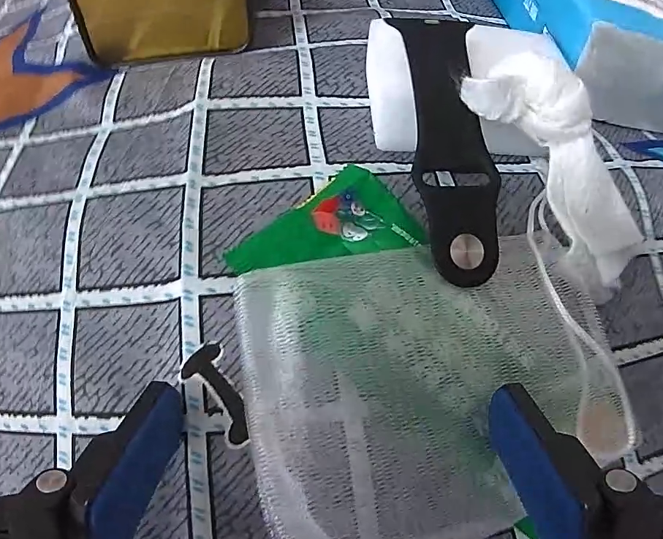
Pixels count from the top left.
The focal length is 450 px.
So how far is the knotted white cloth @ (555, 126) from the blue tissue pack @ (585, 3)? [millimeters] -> As the crow flies, the knotted white cloth @ (555, 126) to the blue tissue pack @ (585, 3) is 72 millimeters.
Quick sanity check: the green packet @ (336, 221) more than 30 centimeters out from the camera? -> no
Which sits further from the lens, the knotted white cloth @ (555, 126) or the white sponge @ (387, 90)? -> Between the white sponge @ (387, 90) and the knotted white cloth @ (555, 126), the greater distance from the camera belongs to the white sponge.
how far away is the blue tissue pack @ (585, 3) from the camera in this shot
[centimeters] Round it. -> From the lens, the blue tissue pack @ (585, 3) is about 14 centimeters away.
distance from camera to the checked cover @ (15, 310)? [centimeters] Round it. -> Along the camera's viewing axis, the checked cover @ (15, 310) is 12 centimeters out.
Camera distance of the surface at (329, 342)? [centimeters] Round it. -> The surface at (329, 342) sits 12 centimeters from the camera.
